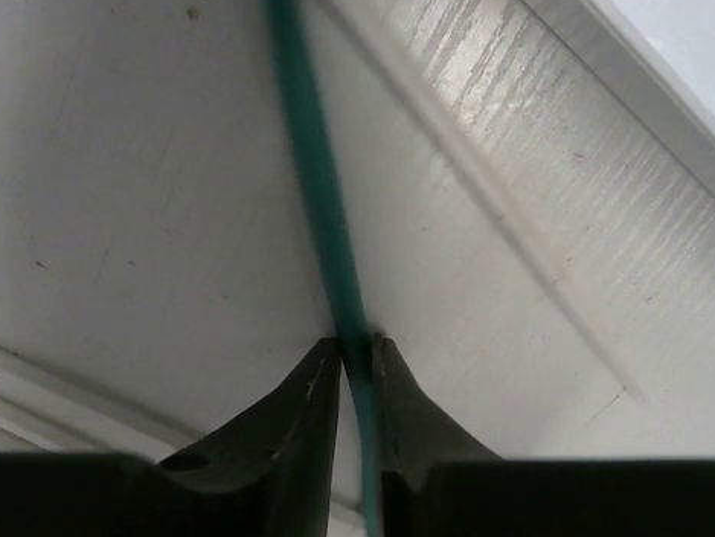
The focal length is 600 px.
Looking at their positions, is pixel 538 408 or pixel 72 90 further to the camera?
pixel 538 408

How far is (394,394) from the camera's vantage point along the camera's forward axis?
0.333ft

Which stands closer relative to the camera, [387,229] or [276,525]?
[276,525]

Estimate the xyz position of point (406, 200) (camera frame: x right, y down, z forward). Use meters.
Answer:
(0.011, -0.015, 0.129)

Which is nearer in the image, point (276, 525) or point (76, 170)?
point (276, 525)

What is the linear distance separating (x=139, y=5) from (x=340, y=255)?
0.204ft

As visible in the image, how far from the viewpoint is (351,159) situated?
0.124 metres

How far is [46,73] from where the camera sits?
11.6 centimetres

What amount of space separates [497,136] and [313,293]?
0.054 metres

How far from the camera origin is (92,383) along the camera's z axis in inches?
5.93

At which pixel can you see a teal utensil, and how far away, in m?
(313, 163), 0.124 m

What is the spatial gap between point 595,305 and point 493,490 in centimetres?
12.0

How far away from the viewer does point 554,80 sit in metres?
0.117

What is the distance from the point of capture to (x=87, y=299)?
0.139m

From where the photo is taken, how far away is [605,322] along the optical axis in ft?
0.473

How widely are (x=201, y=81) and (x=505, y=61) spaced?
5.9cm

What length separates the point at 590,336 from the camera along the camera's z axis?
14.6 centimetres

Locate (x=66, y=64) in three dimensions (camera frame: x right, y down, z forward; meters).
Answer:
(-0.055, -0.038, 0.115)
